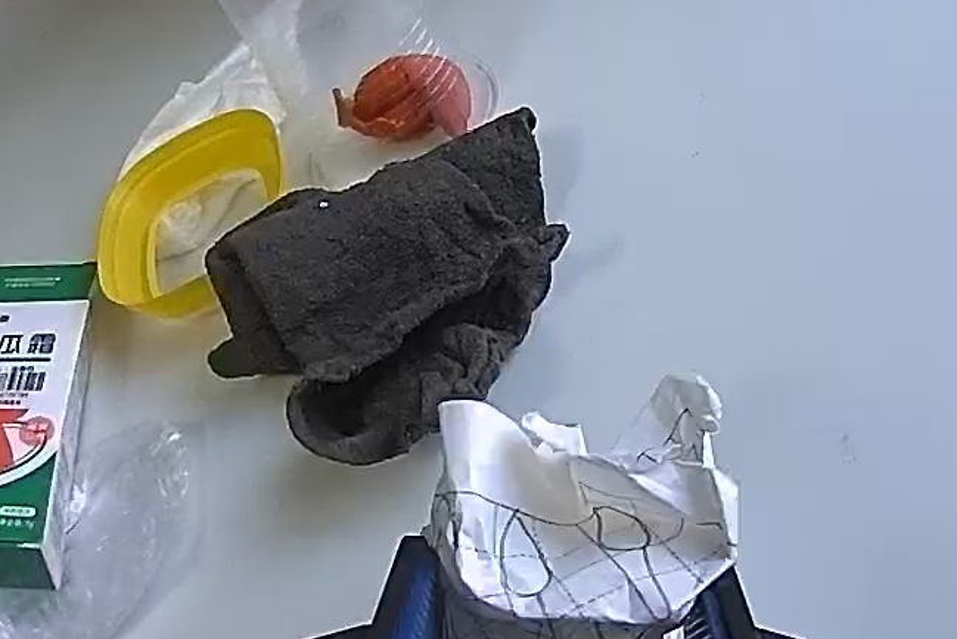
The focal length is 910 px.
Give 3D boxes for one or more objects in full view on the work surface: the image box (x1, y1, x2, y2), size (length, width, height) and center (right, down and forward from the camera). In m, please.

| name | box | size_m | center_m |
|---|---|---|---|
| dark gray cloth | [206, 109, 568, 465] | [0.104, 0.065, 0.039] | [-0.021, -0.005, 0.232] |

